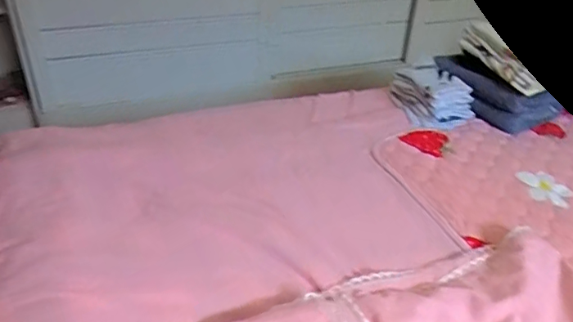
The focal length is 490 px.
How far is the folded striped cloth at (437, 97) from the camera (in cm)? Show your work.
Opposite edges: (390, 96), (472, 97)
Physical size: about 17.3 cm
Size in the image = sqrt((472 - 390)^2 + (97 - 96)^2) = 82 px
Distance from the camera = focal length * physical size / size in the image = 490 * 17.3 / 82 = 103.4 cm
